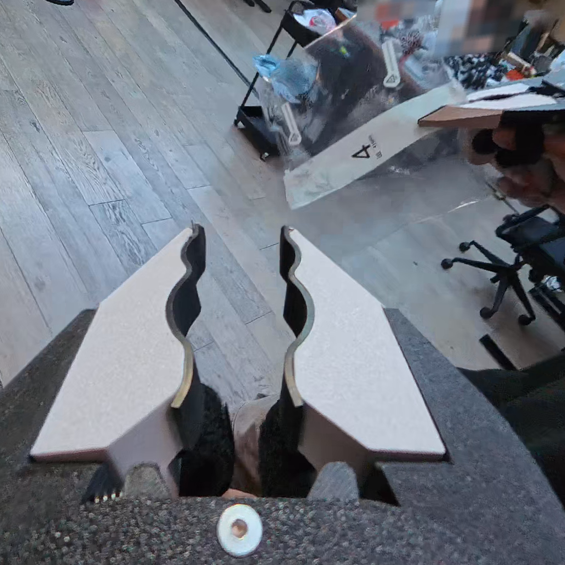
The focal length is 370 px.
Prompt: From the camera, how far is the surface at x=493, y=437?
Response: About 0.071 m.

Prompt: Which has the larger distance to the camera, the surface at x=363, y=345 or the surface at x=505, y=326?
Response: The surface at x=505, y=326.

Prompt: distance the surface at x=349, y=208 and the surface at x=496, y=133
Response: About 2.144 m.

